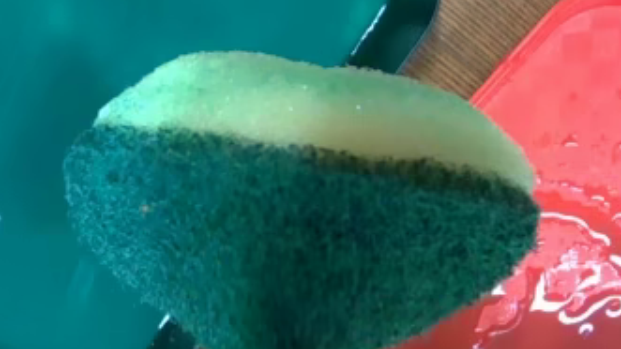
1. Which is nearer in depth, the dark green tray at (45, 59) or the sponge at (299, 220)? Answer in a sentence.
Checking the dark green tray at (45, 59) against the sponge at (299, 220), the one with less depth is the sponge.
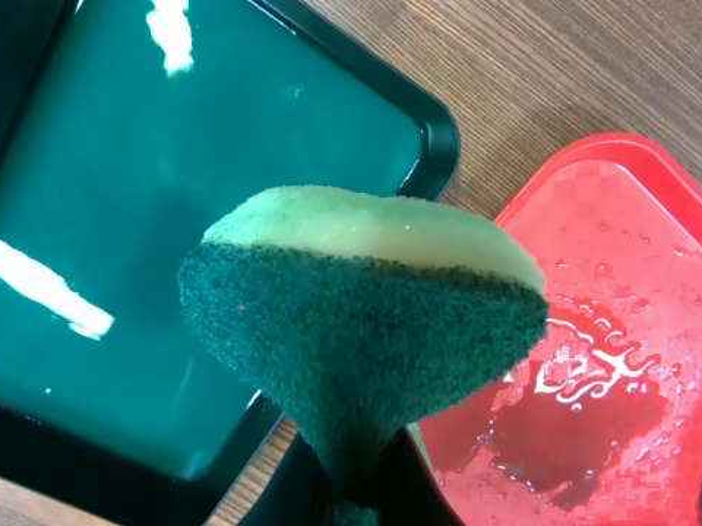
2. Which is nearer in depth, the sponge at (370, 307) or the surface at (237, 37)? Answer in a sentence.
Checking the sponge at (370, 307) against the surface at (237, 37), the one with less depth is the sponge at (370, 307).
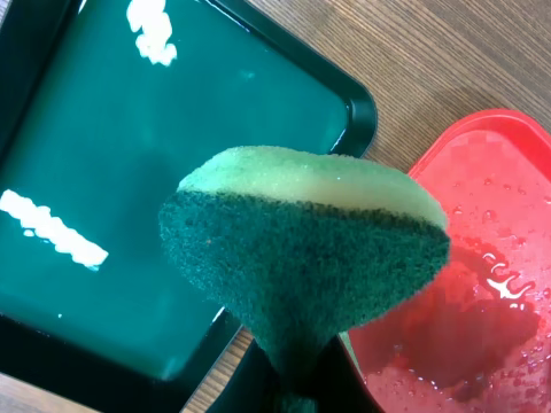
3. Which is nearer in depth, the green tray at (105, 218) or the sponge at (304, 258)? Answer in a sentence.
Checking the green tray at (105, 218) against the sponge at (304, 258), the one with less depth is the sponge.
